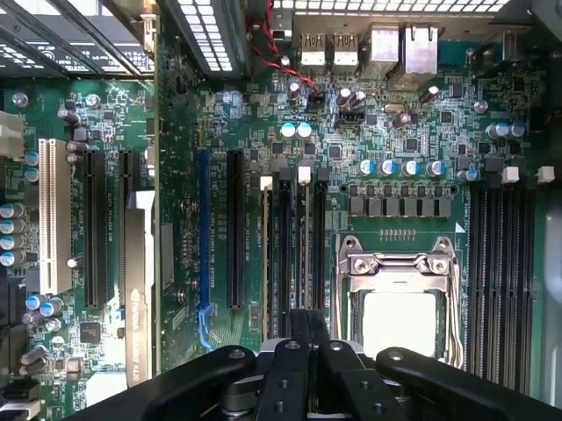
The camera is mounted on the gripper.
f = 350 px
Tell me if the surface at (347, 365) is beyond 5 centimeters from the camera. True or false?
true
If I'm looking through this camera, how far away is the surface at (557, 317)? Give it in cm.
20.1 centimeters from the camera.
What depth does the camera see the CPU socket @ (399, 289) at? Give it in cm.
20.1 centimeters, roughly.
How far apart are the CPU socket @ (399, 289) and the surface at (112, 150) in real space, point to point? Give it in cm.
They're about 18.7 centimeters apart.
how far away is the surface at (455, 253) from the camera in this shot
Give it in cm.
Close to 20.6 centimeters.
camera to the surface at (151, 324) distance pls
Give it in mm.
It's roughly 135 millimeters from the lens.
